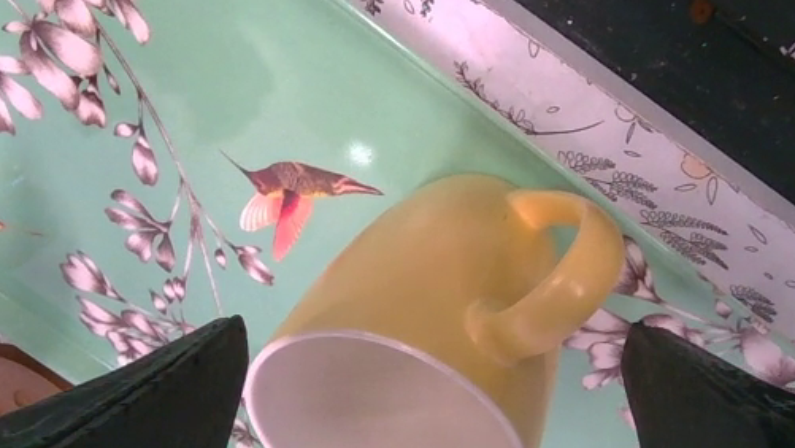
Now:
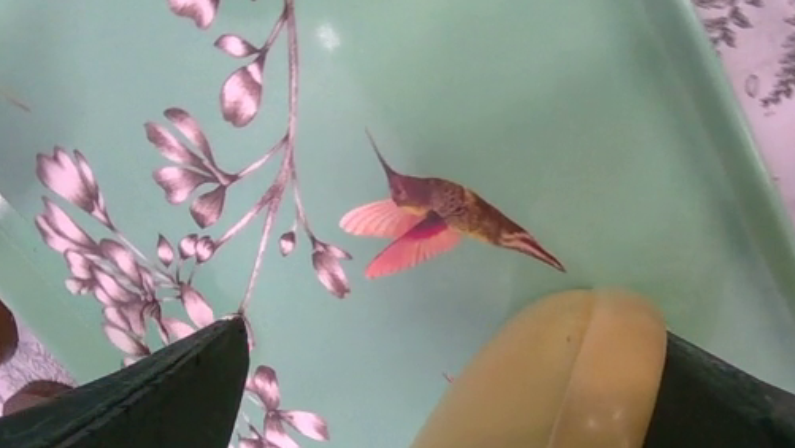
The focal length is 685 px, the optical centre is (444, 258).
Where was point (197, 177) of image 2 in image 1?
[149, 234]
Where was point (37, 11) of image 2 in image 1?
[18, 162]
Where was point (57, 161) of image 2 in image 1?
[72, 264]
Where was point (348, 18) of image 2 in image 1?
[172, 78]
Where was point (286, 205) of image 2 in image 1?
[205, 229]
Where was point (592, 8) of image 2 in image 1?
[290, 3]
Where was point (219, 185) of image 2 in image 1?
[163, 233]
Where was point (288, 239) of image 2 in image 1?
[219, 254]
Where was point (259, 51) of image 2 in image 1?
[138, 127]
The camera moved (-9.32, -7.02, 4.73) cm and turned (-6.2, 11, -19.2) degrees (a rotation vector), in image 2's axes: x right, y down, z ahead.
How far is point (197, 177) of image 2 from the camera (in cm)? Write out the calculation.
Same point in image 1: (149, 234)
Lens distortion: small
Corrected for the turn = (149, 234) rotated by (6.2, -11, 19.2) degrees = (14, 21)
Shift in x = 14 - 197 = -183 px
Pixels from centre = 14 - 444 = -430 px
Depth = (focal length · move right - pixels from centre · move ahead) / shift = (685 · (-9.32) - (-430) · 4.73) / (-183) = (-6384.2 - (-2033.9)) / (-183) = -4350.3 / (-183) = 23.8 cm
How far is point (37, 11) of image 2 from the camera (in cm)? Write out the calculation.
Same point in image 1: (18, 162)
Lens distortion: small
Corrected for the turn = (18, 162) rotated by (6.2, -11, 19.2) degrees = (-126, -122)
Shift in x = -126 - 37 = -163 px
Pixels from centre = -126 - 444 = -570 px
Depth = (focal length · move right - pixels from centre · move ahead) / shift = (685 · (-9.32) - (-570) · 4.73) / (-163) = (-6384.2 - (-2696.1)) / (-163) = -3688.1 / (-163) = 22.6 cm
